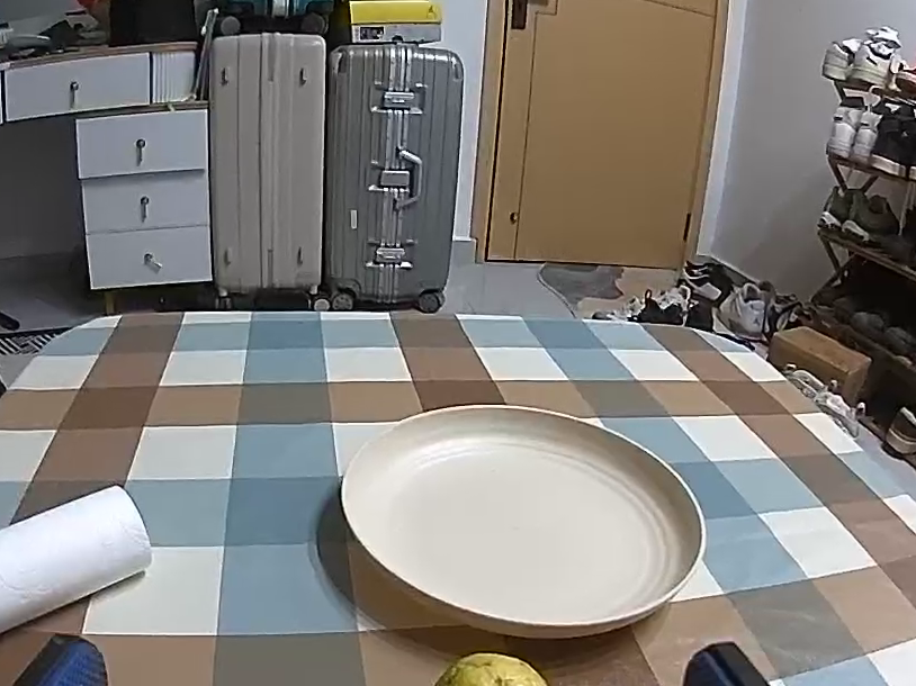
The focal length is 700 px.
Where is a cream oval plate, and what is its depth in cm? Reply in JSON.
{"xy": [532, 523], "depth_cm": 38.5}
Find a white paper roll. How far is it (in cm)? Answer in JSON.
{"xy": [38, 565], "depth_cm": 28.2}
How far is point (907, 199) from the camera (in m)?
1.468
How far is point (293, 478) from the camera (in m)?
0.417
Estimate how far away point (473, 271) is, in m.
2.448
